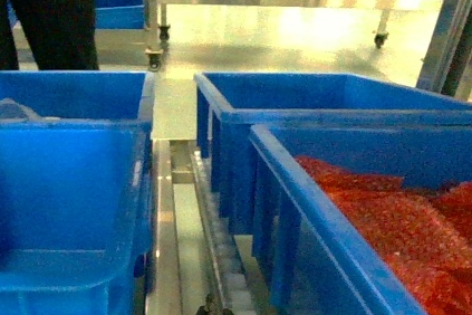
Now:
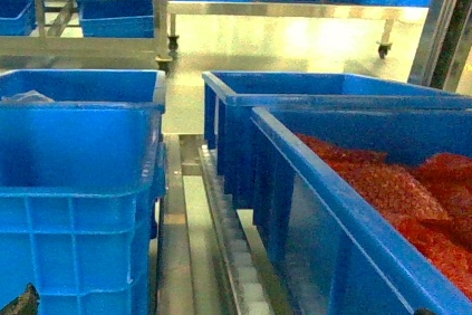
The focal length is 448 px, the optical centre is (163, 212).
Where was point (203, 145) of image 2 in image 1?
[196, 152]
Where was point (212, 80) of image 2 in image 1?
[205, 86]
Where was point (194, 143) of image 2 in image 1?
[186, 149]
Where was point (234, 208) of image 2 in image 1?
[231, 233]
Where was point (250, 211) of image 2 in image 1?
[249, 238]
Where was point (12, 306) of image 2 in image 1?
on the gripper
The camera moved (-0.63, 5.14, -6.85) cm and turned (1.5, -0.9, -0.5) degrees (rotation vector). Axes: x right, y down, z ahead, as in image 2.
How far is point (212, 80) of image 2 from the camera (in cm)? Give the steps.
Same point in image 1: (205, 86)
Lens distortion: small
Without the rotation = (205, 86) rotated by (-1.5, 0.9, 0.5) degrees = (213, 99)
Disparity in y = 99 - 80 = 19 px
Pixels from centre = 99 - 212 = -113 px
Depth = (focal length * move down - pixels from centre * move ahead) / disparity = (448 * 5.14 - (-113) * (-6.85)) / 19 = (2302.72 - 774.05) / 19 = 1528.67 / 19 = 80.5 cm
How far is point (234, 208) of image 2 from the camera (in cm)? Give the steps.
Same point in image 1: (231, 233)
Lens distortion: small
Without the rotation = (231, 233) rotated by (-1.5, 0.9, 0.5) degrees = (238, 245)
Disparity in y = 245 - 208 = 37 px
Pixels from centre = 245 - 212 = 33 px
Depth = (focal length * move down - pixels from centre * move ahead) / disparity = (448 * 5.14 - 33 * (-6.85)) / 37 = (2302.72 - (-226.05)) / 37 = 2528.77 / 37 = 68.3 cm
